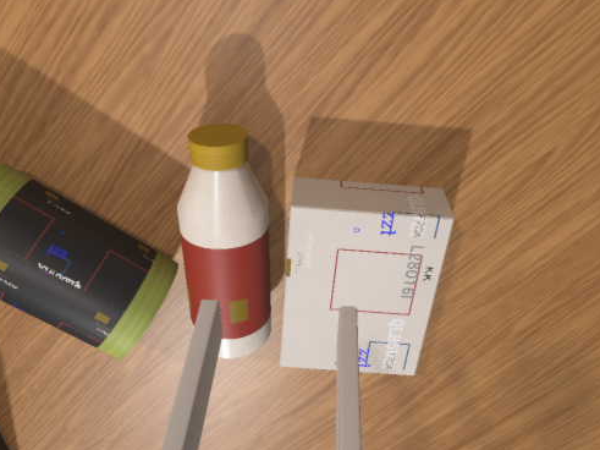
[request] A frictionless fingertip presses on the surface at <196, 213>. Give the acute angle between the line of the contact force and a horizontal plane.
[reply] 53 deg
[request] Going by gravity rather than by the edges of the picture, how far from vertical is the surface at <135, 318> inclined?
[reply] 60 deg
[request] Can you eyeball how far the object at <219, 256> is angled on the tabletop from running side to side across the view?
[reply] 90 deg
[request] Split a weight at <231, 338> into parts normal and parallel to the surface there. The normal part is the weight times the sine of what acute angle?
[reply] 81 deg
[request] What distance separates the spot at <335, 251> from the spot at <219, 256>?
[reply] 6.3 cm
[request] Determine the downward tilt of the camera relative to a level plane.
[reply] 58 deg
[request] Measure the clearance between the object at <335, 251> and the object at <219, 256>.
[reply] 0.7 cm
